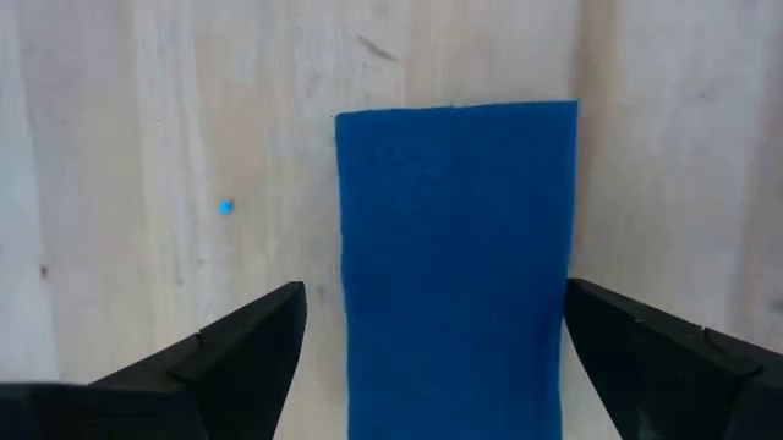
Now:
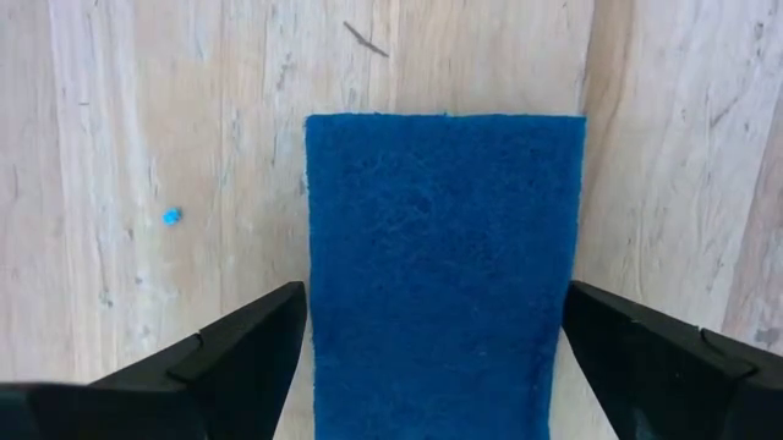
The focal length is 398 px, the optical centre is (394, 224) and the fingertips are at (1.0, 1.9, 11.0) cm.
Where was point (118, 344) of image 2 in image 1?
[188, 316]
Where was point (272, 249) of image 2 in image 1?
[309, 233]
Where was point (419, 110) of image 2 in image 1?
[427, 103]
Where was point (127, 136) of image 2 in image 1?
[191, 144]
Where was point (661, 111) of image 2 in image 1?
[652, 88]
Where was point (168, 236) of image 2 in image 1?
[223, 223]
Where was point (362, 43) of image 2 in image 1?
[374, 51]
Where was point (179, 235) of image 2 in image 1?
[232, 222]
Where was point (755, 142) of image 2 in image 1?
[748, 113]
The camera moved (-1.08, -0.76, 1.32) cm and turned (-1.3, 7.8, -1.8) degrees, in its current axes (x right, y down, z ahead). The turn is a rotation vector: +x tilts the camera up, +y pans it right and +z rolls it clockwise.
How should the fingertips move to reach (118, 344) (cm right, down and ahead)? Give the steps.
In image 1: (188, 316)
Lens distortion: small
Without the rotation = (188, 316) rotated by (1.3, -7.8, 1.8) degrees = (112, 306)
Disparity in y = 306 − 344 = -38 px
Pixels from centre = 306 − 224 = 82 px
Depth = (focal length × move down − pixels from centre × move ahead) ÷ disparity = (398 × (-0.76) − 82 × 1.32) ÷ (-38) = (-302.48 − 108.24) ÷ (-38) = -410.72 ÷ (-38) = 10.8 cm
Right of the camera = (x − centre x) × depth ÷ focal length = (118 − 394) × 10.8 ÷ 398 = -7.5 cm
Down from the camera = (y − centre y) × depth ÷ focal length = (344 − 224) × 10.8 ÷ 398 = 3.3 cm
Offset = (right, down, depth) − fingertips = (-7.5, 3.3, 10.8) − (1.0, 1.9, 11.0) = (-8.5, 1.4, -0.2) cm
If I closed now, would that point be between the fingertips? no
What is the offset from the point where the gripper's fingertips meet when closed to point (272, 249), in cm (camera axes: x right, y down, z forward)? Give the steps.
In image 1: (309, 233)
Lens distortion: small
Without the rotation = (309, 233) rotated by (1.3, -7.8, 1.8) degrees = (250, 220)
Disparity in y = 220 − 249 = -29 px
Pixels from centre = 220 − 224 = -4 px
Depth = (focal length × move down − pixels from centre × move ahead) ÷ disparity = (398 × (-0.76) − (-4) × 1.32) ÷ (-29) = (-302.48 − (-5.28)) ÷ (-29) = -297.2 ÷ (-29) = 10.2 cm
Right of the camera = (x − centre x) × depth ÷ focal length = (272 − 394) × 10.2 ÷ 398 = -3.1 cm
Down from the camera = (y − centre y) × depth ÷ focal length = (249 − 224) × 10.2 ÷ 398 = 0.6 cm
Offset = (right, down, depth) − fingertips = (-3.1, 0.6, 10.2) − (1.0, 1.9, 11.0) = (-4.1, -1.3, -0.8) cm
If I closed now, would that point be between the fingertips? maybe
